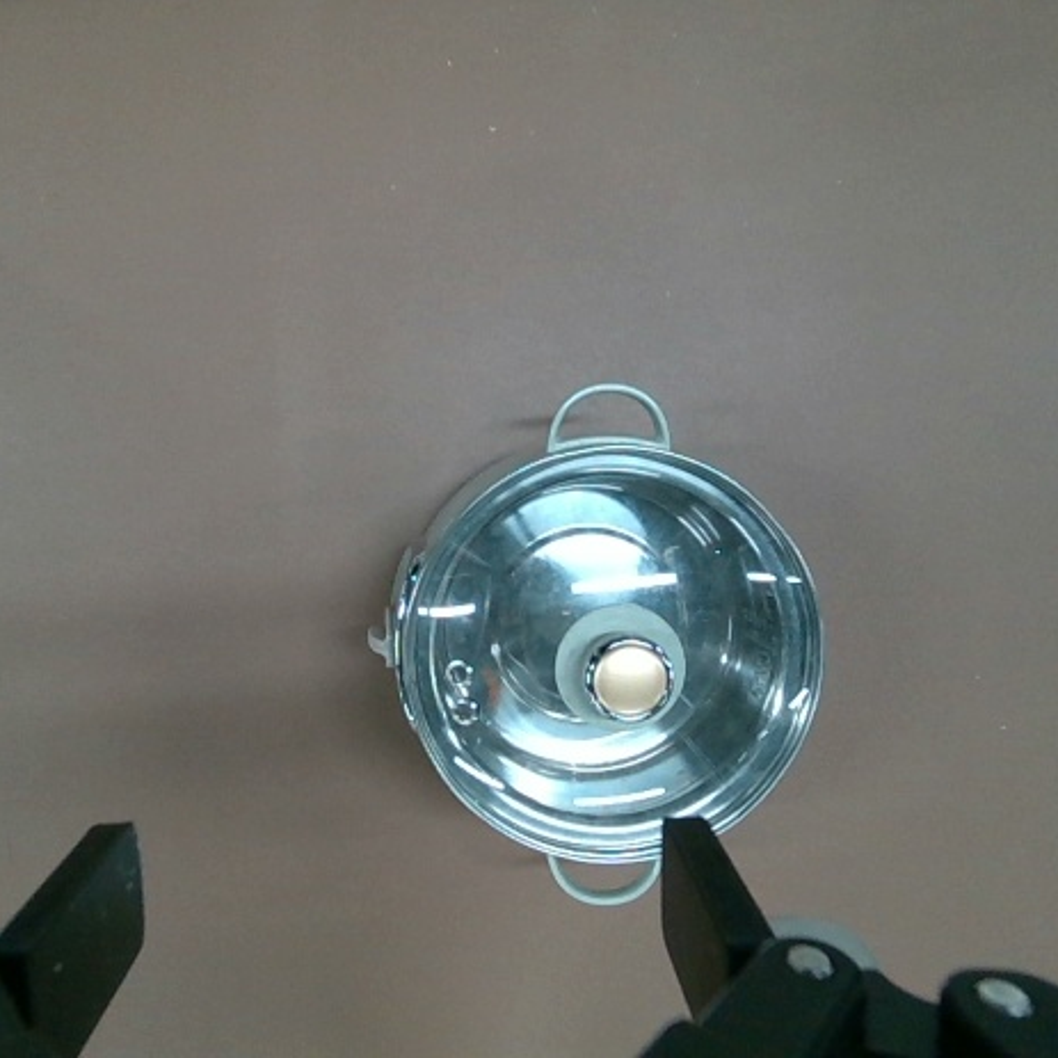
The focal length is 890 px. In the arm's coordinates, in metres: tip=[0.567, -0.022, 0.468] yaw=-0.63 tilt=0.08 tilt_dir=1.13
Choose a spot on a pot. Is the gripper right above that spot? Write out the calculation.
Pot: pixel (599, 636)
Going straight down, the gripper lands at: (446, 594)
Error right in the image: about 0.083 m
Error up in the image: about -0.017 m
Image right, in the arm's axes = (cos(yaw), sin(yaw)) = (cos(-0.63), sin(-0.63)) = (0.808, -0.589)
Image up, in the arm's axes = (-sin(yaw), cos(yaw)) = (0.589, 0.808)
Move = error right * image right + error up * image up = 0.083 * (0.808, -0.589) + (-0.017) * (0.589, 0.808) = (0.057, -0.063) m
Target = tip + move = (0.567, -0.022) + (0.057, -0.063) = (0.624, -0.085) m
Distance to move = sqrt(0.057^2 + (-0.063)^2) = 0.085 m
Lined up (within 0.02 m)? 0.085 >= 0.02, so no
